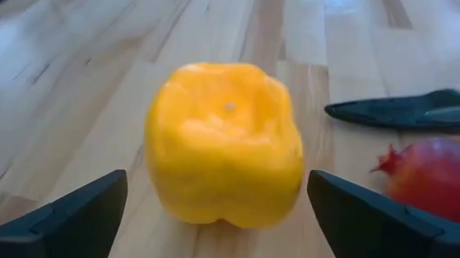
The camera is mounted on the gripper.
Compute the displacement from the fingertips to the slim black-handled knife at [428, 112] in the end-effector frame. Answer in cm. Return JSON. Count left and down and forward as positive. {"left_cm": -14.8, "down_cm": -0.9, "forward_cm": 8.0}
